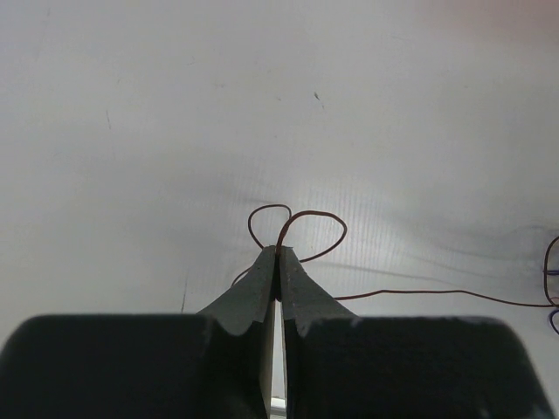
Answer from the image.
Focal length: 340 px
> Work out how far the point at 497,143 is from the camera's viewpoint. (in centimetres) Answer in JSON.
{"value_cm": 30.1}
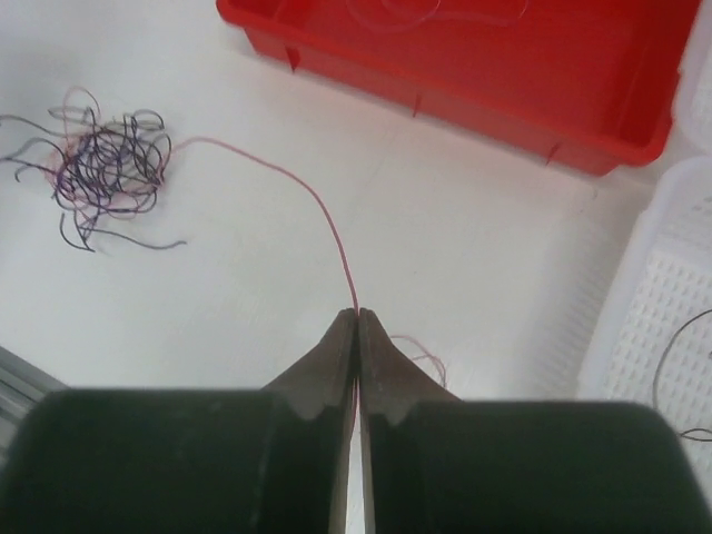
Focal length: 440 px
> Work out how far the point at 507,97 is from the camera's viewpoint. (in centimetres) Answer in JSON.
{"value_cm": 46.1}
